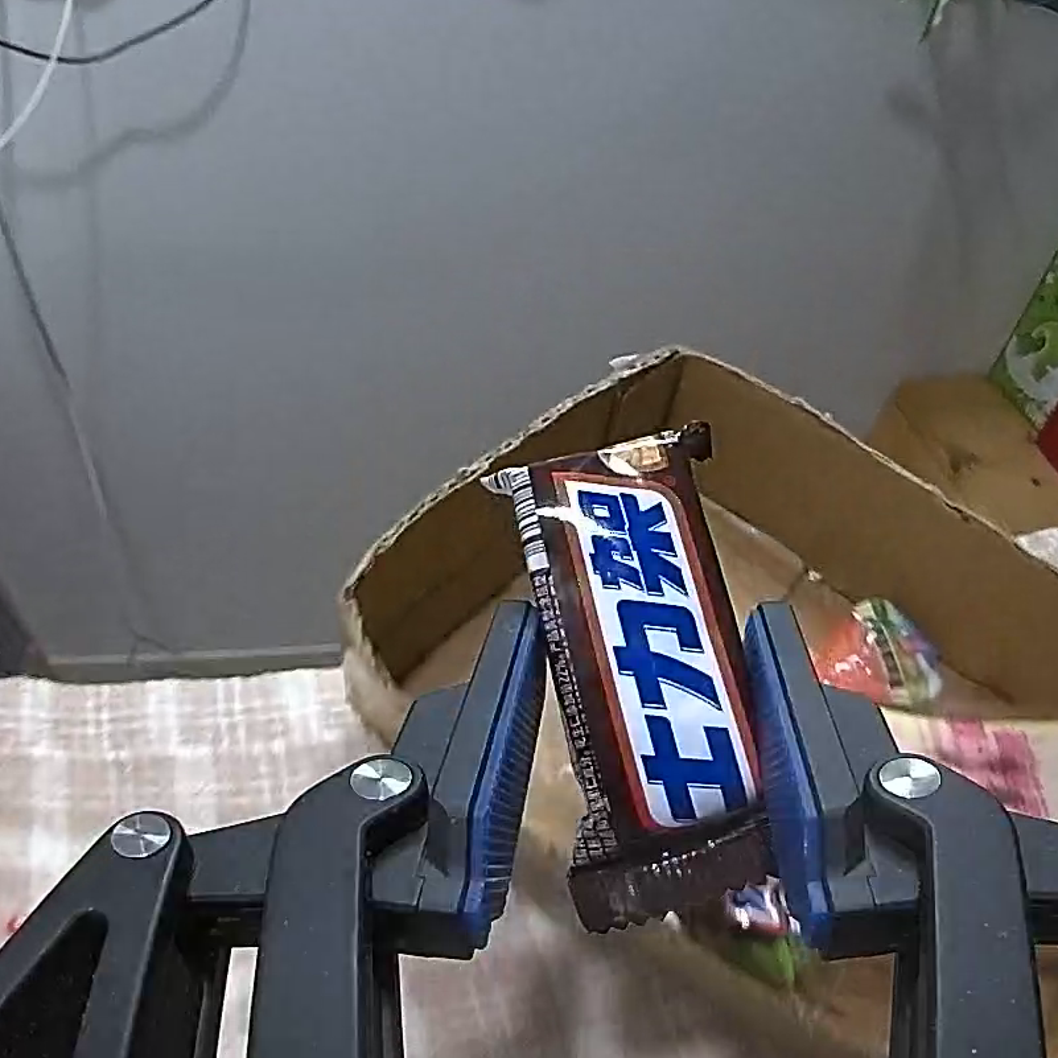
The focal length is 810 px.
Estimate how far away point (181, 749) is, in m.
0.199
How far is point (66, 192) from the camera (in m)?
0.439
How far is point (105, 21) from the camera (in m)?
0.378
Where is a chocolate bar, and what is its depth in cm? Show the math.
Location: (642, 637)
Edges: (556, 697), (742, 659)
Apparent size = √((742 − 556)² + (697 − 659)²) = 190 px
True size ≈ 2.5 cm
Distance = focal length × true size ÷ apparent size = 810 × 2.5 ÷ 190 = 10.7 cm
